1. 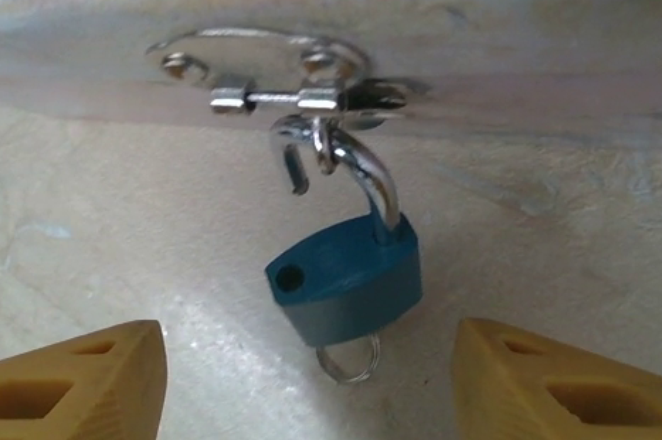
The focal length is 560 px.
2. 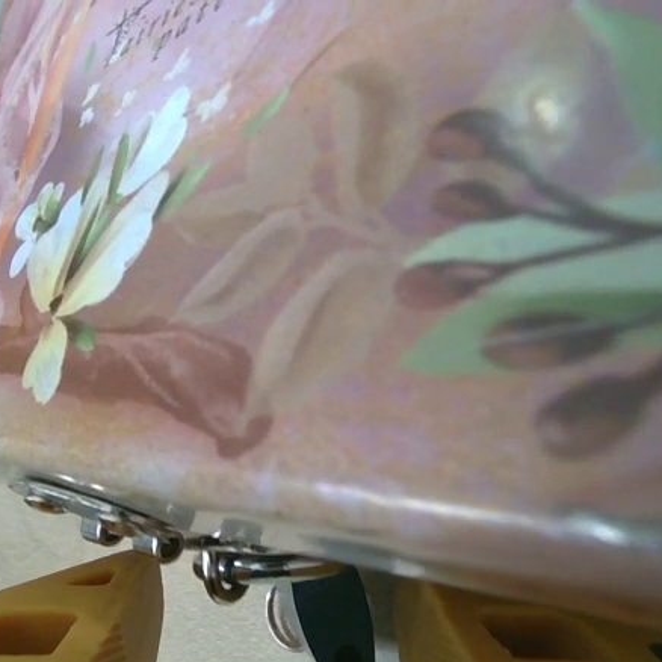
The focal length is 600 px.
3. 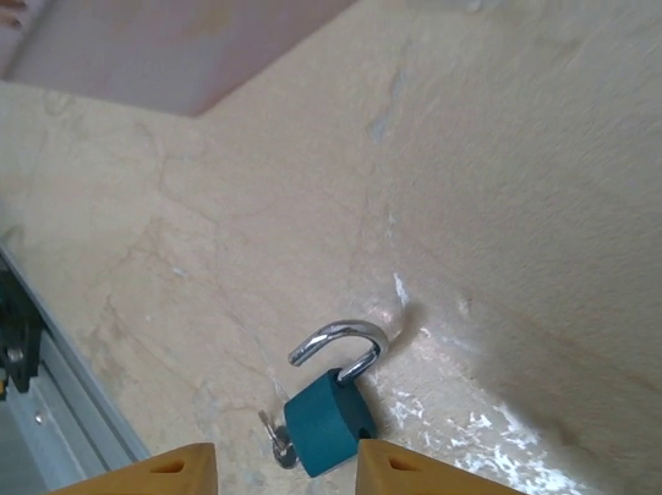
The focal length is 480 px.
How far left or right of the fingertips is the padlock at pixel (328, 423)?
11 millimetres right
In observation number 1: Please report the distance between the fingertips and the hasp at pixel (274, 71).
56 millimetres
